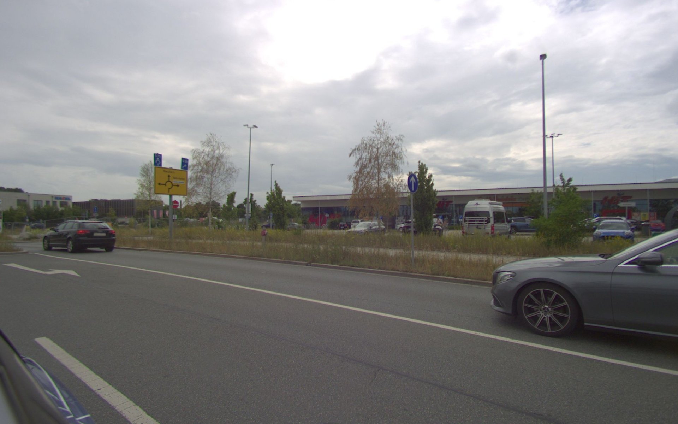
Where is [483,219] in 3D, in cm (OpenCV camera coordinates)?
(921, 49, 2160)

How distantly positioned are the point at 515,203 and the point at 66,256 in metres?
60.9

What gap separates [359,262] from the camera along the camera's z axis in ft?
35.4

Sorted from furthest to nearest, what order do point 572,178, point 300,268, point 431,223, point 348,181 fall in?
point 572,178
point 431,223
point 348,181
point 300,268

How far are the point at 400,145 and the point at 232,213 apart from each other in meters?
32.2

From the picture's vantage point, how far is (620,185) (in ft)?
162

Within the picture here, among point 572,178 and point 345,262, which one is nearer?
point 345,262

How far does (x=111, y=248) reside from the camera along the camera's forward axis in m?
15.8

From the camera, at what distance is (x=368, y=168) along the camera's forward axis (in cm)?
1829

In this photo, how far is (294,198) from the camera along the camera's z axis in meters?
71.8

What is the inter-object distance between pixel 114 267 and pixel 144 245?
773cm

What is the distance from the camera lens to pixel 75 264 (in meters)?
11.6

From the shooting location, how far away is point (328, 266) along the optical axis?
35.2 ft

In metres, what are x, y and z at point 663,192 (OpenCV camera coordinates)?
(47.72, -2.52, 50.96)

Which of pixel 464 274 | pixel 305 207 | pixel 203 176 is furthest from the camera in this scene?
pixel 305 207

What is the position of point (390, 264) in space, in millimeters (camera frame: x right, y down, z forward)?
(1658, 1531, 10325)

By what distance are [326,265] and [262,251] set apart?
320 centimetres

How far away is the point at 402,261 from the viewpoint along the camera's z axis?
1163 centimetres

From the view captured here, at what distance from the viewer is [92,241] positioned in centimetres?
1497

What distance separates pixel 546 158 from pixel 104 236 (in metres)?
22.5

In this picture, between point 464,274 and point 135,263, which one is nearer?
point 464,274

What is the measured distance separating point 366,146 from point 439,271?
10792 mm

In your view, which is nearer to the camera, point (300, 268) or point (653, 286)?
point (653, 286)
